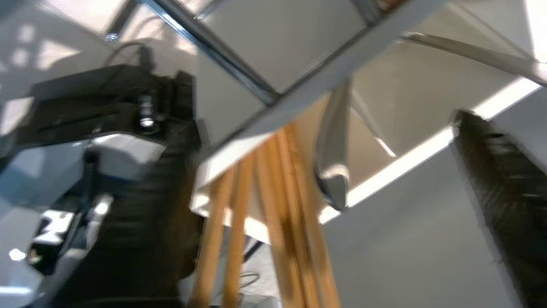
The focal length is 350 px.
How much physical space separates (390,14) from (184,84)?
0.643 metres

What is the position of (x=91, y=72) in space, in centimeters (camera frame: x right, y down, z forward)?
(-35.8, -16.2, 71.0)

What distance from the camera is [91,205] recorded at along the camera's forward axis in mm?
662

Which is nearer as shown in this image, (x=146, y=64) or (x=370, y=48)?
(x=370, y=48)

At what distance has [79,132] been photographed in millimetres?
537

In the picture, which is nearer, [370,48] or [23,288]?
[370,48]

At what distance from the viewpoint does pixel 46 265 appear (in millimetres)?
730

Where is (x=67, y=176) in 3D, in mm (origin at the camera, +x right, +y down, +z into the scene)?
(-319, 35, 563)

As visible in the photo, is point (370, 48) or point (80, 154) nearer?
point (370, 48)

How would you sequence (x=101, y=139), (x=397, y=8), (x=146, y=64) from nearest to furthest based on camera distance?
1. (x=397, y=8)
2. (x=101, y=139)
3. (x=146, y=64)

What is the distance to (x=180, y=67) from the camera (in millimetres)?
694

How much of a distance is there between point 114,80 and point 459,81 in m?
0.704

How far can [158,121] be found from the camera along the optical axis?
0.585m

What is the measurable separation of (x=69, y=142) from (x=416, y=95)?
511 millimetres

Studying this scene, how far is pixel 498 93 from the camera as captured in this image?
0.479 feet

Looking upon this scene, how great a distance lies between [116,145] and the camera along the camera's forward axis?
538 millimetres

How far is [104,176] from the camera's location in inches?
23.00

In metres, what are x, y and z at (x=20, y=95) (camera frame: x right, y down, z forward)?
(-0.500, -0.115, 0.722)

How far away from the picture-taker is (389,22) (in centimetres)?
11.0

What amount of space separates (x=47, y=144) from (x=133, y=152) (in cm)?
11.6

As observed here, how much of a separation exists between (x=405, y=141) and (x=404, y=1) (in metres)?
0.074

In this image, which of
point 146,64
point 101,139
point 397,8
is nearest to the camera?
point 397,8

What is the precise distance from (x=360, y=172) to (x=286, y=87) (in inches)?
2.61
